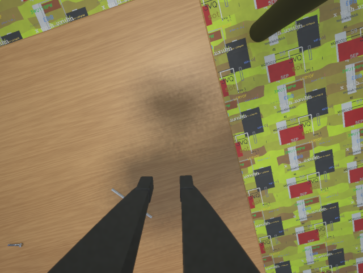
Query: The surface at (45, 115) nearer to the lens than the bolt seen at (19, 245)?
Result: yes
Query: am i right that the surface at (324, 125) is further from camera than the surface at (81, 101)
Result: yes
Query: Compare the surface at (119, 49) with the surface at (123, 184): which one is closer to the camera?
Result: surface at (119, 49)
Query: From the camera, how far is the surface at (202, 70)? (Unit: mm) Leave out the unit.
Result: 206
